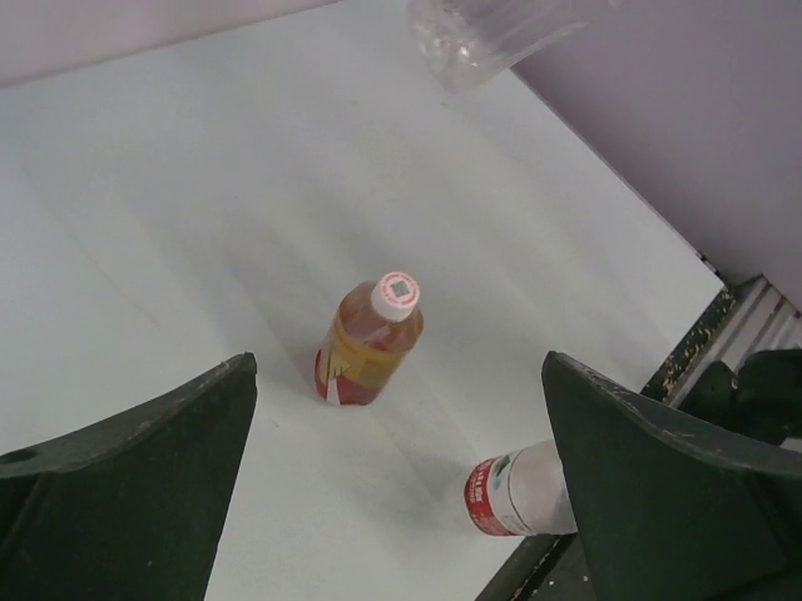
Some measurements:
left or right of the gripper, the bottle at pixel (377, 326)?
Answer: left
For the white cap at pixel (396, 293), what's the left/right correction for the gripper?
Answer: 0.4 cm left
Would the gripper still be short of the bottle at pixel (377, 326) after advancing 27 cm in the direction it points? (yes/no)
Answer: no
